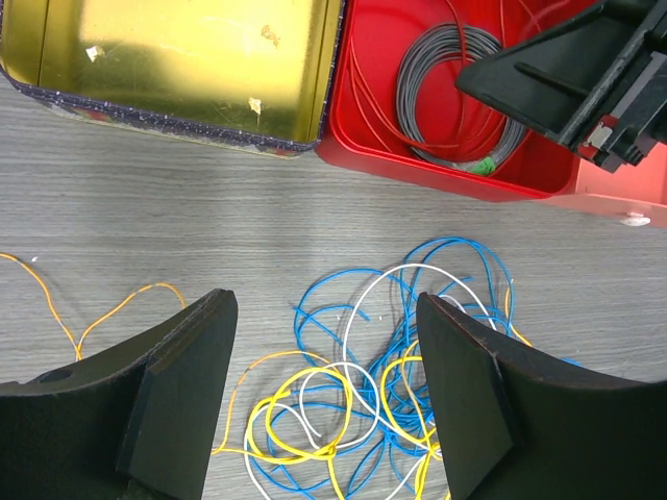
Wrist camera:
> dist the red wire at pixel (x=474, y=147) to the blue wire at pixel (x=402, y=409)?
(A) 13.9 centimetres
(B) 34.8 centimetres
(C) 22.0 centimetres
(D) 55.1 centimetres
C
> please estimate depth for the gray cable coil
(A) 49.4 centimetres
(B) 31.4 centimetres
B
